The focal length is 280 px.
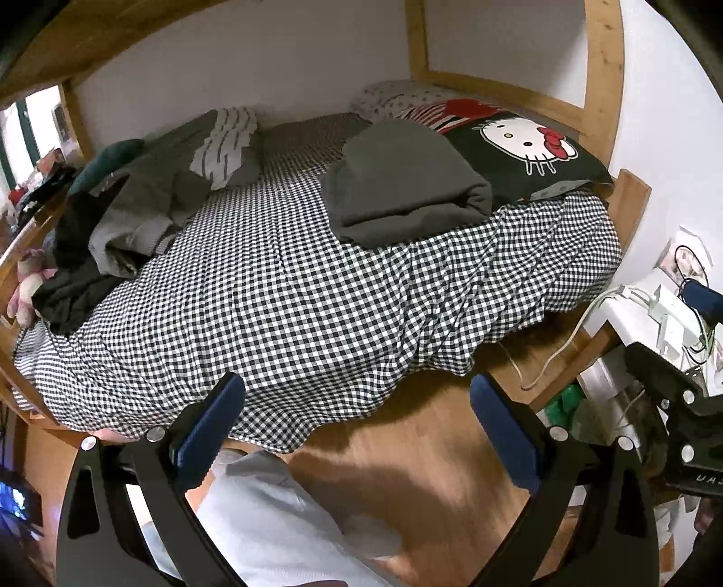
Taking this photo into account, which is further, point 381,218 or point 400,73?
point 400,73

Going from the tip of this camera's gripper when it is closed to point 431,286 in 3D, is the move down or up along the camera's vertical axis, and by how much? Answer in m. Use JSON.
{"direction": "up", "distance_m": 0.058}

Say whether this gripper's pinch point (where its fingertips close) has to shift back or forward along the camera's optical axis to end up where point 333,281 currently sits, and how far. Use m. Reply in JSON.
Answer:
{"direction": "forward", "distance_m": 0.298}

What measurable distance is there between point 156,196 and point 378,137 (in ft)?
2.163

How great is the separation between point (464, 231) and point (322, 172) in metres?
0.470

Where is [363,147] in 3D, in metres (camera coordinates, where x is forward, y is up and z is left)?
(0.483, 0.301, -0.013)

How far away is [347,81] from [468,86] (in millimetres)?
625

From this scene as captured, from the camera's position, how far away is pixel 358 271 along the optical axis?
1.419 ft

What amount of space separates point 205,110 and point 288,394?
148.9cm

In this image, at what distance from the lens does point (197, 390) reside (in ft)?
1.205

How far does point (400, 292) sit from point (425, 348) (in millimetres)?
94

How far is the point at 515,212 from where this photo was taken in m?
0.431

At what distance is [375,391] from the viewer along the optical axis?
0.432 m

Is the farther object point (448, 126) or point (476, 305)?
point (448, 126)

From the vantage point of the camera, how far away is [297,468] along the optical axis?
0.653m

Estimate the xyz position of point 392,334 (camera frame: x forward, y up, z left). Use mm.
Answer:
(403, -47, -51)

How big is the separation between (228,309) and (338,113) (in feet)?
4.317

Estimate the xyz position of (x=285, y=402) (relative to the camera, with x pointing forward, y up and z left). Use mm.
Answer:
(426, -163, 118)

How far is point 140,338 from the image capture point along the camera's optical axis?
0.386 meters

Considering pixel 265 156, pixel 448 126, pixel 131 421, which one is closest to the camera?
pixel 131 421

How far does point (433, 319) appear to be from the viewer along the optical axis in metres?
0.404

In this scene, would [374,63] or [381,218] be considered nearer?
[381,218]

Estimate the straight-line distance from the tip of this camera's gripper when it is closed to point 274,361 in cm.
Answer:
28.9

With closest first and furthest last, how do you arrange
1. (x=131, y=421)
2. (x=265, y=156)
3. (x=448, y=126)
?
(x=131, y=421) → (x=448, y=126) → (x=265, y=156)

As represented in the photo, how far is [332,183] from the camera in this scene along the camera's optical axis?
0.537 metres

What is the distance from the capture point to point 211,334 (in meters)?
0.397

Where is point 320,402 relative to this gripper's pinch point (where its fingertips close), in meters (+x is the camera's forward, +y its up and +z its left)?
(0.315, -0.133, 0.062)
